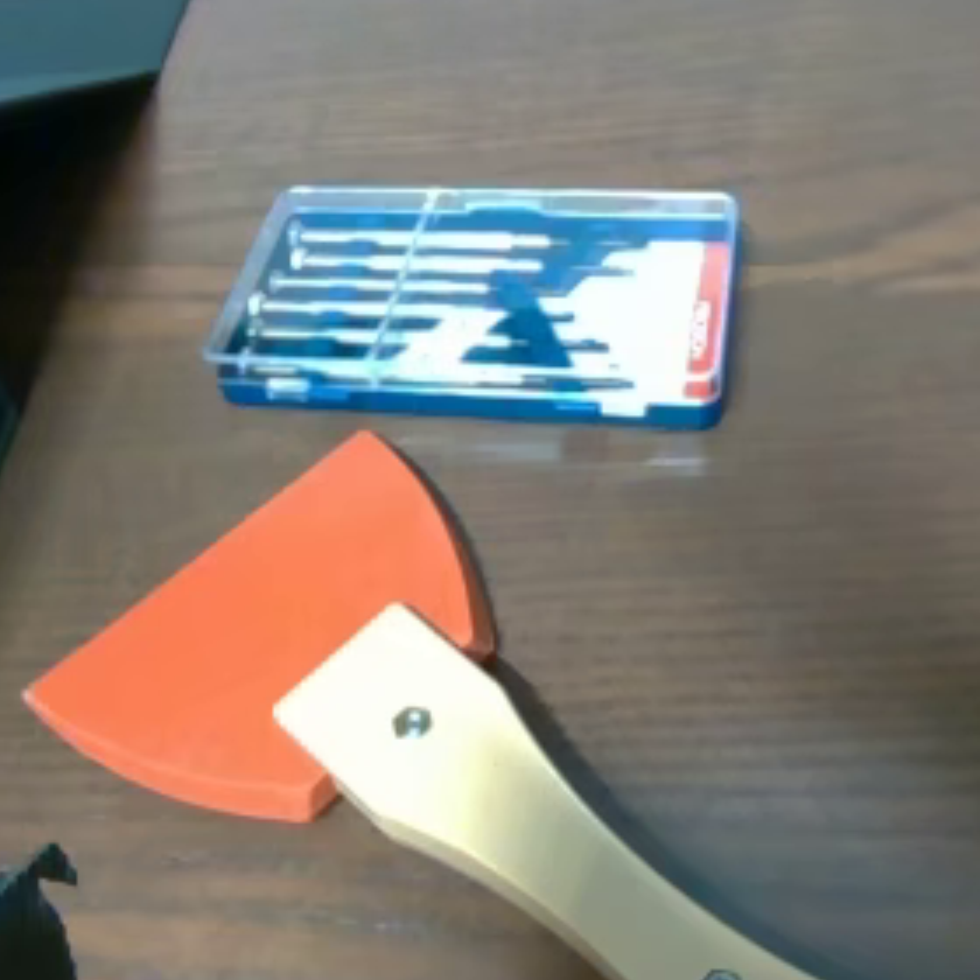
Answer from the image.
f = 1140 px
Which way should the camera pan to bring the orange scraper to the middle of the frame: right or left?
left
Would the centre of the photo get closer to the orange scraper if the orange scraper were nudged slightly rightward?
yes
